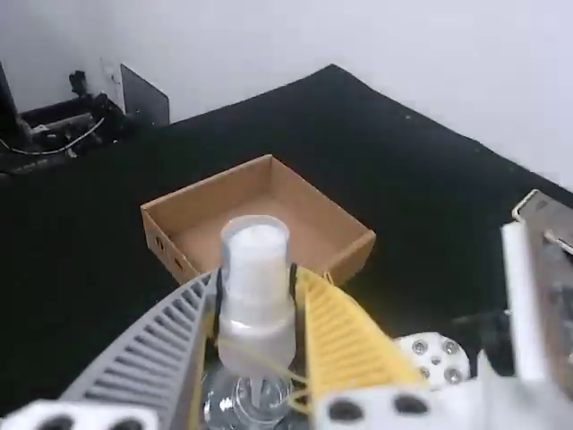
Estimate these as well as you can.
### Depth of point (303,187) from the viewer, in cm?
~43.7 centimetres

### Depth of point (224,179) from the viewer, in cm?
~43.2 centimetres

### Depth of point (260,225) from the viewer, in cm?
~12.6 centimetres

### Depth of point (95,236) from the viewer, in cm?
~41.8 centimetres

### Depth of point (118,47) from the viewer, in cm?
~146.9 centimetres

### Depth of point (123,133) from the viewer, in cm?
~162.9 centimetres

